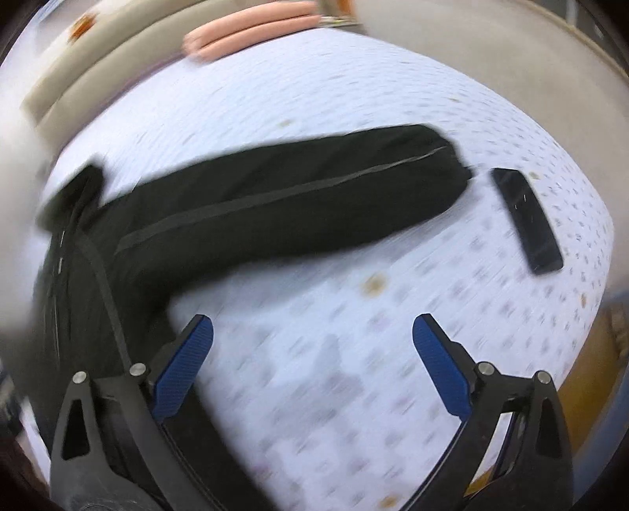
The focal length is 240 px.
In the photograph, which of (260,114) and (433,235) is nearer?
(433,235)

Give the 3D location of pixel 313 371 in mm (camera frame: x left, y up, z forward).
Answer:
(-3, -105, 195)

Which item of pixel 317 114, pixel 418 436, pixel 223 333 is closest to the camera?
pixel 418 436

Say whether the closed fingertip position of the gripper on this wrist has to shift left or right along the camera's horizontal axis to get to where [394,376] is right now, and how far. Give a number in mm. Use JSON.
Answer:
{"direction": "right", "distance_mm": 72}

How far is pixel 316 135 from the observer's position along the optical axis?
1.099 feet

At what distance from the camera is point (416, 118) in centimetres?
33.5

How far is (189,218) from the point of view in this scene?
25.0 centimetres

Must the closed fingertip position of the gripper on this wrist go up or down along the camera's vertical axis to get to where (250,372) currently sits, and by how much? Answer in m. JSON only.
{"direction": "down", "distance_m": 0.075}

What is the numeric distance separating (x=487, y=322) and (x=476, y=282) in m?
0.044

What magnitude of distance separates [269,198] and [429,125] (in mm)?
292

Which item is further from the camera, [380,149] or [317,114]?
[317,114]

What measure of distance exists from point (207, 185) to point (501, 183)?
0.397 m

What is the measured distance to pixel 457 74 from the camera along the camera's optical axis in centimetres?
43.6

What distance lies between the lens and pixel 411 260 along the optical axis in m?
0.228

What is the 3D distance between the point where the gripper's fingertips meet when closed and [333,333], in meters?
0.089

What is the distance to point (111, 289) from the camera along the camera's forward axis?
0.236m

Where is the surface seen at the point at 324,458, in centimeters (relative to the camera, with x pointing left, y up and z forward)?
(-1.2, -18.2, 15.5)

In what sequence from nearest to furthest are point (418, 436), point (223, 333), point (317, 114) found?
point (418, 436), point (223, 333), point (317, 114)

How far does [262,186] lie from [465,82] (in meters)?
0.595

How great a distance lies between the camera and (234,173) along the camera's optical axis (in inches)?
11.23

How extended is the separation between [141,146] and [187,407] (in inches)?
22.61

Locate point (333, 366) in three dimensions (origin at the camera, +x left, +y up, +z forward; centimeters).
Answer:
(-2.0, -10.1, 19.5)

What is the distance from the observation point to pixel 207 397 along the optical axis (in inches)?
7.52

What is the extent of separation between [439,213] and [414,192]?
0.039 m

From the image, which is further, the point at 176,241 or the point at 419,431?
the point at 176,241

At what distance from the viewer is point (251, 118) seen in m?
0.390

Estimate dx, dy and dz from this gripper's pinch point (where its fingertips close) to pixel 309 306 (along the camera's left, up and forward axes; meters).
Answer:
(0.002, -0.015, 0.094)
